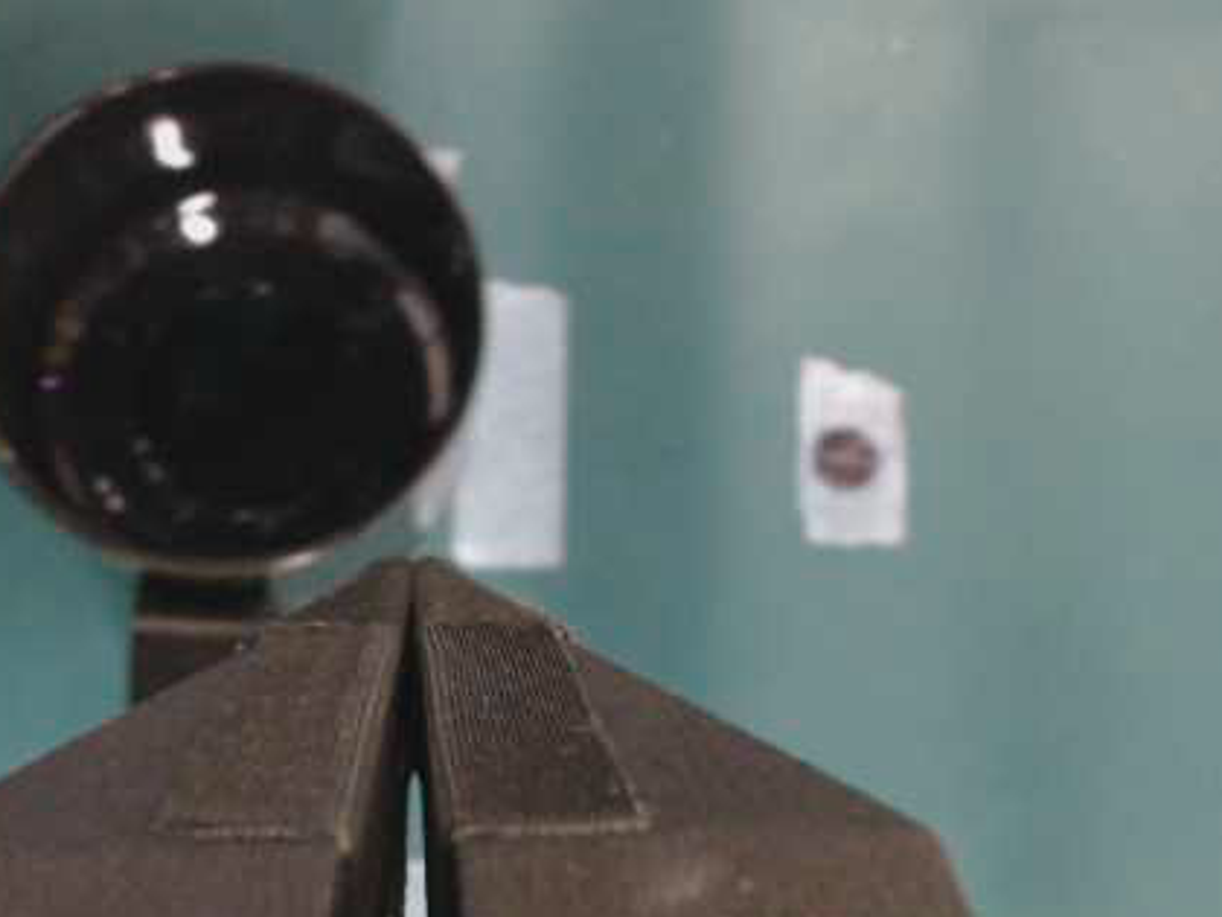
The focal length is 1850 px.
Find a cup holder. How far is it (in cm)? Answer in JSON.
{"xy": [219, 315], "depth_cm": 30.0}
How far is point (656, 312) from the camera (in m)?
0.31
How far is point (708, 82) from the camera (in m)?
0.32
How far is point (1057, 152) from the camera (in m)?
0.32
